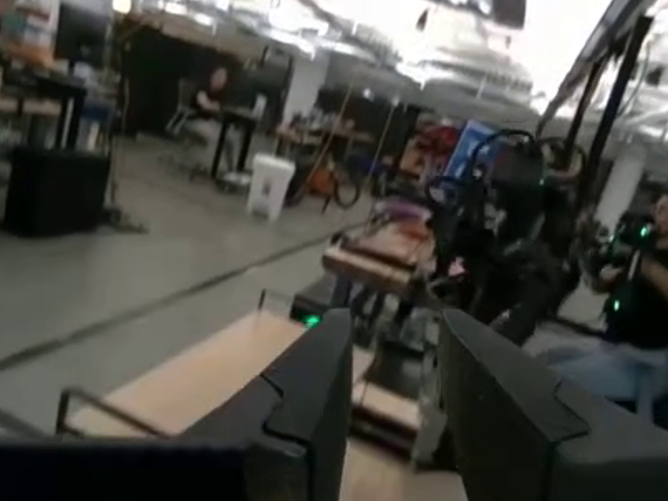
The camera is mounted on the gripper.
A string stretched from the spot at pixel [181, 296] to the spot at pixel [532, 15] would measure 12ft.
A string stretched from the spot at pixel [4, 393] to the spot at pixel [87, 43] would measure 10ft.
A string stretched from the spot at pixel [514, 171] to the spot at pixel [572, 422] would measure 2ft.
